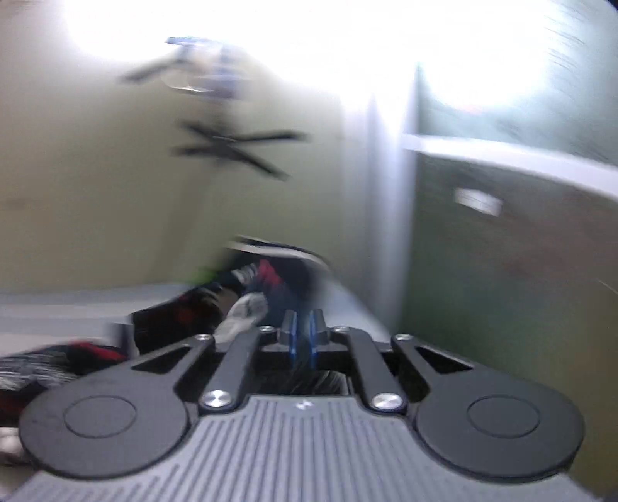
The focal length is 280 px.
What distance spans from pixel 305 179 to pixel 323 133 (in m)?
0.088

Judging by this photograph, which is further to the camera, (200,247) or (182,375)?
(200,247)

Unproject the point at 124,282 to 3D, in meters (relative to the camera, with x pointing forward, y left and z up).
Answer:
(0.481, 0.343, -0.039)

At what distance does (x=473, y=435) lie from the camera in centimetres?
4.4

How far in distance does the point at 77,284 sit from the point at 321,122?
55.9cm

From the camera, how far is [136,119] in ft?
1.287

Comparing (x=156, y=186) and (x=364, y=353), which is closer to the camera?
(x=364, y=353)

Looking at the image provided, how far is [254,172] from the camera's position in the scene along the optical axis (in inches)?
18.56

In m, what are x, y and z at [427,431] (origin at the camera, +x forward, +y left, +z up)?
(0.048, -0.024, -0.034)

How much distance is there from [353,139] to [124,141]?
40.4cm

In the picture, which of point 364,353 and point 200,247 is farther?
point 200,247

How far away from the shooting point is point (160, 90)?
1.265 ft

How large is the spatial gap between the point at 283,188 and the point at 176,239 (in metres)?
0.208

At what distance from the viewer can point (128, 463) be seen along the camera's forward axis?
3.6cm

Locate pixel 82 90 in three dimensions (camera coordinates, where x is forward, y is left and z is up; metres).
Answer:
(0.339, 0.400, 0.308)

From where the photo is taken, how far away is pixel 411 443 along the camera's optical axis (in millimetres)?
46

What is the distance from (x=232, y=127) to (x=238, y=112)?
26 mm

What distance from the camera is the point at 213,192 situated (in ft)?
1.539

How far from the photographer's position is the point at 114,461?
0.035m

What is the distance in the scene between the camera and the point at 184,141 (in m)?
0.427

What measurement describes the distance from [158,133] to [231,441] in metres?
0.498
